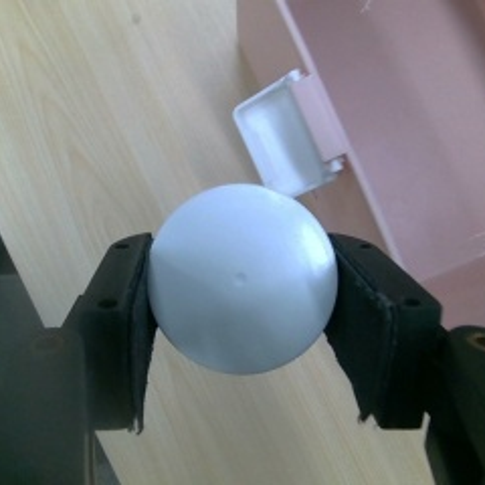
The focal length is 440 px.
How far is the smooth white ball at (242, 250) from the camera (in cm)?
9.4
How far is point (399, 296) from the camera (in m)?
0.08
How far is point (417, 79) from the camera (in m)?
0.28
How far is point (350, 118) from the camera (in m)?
0.28
